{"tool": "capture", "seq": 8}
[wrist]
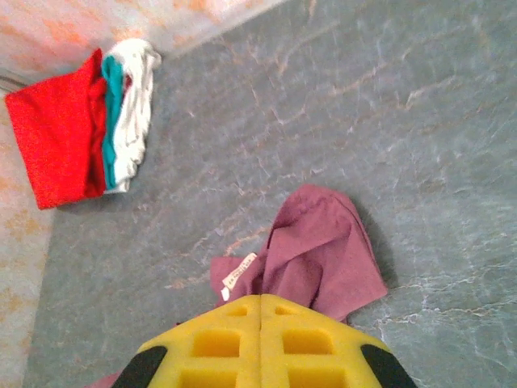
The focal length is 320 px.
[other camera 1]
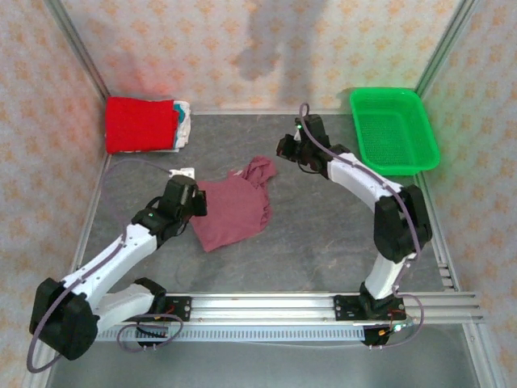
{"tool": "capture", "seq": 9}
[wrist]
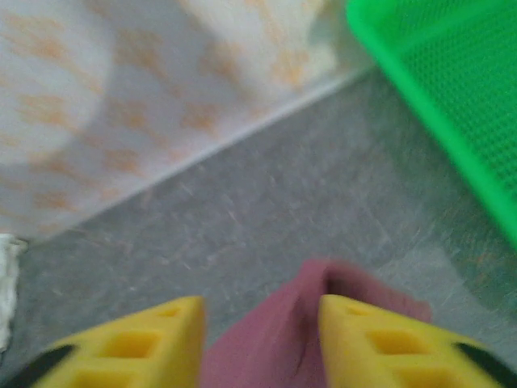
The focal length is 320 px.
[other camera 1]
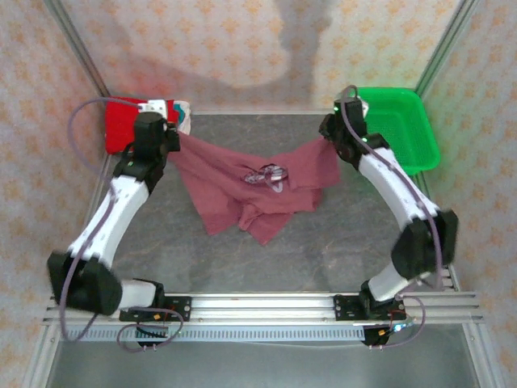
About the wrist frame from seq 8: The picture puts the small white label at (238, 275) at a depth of twenty-eight centimetres.
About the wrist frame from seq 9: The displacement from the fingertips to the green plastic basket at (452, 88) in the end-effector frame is twenty-two centimetres to the right, two centimetres up and thirty centimetres forward.
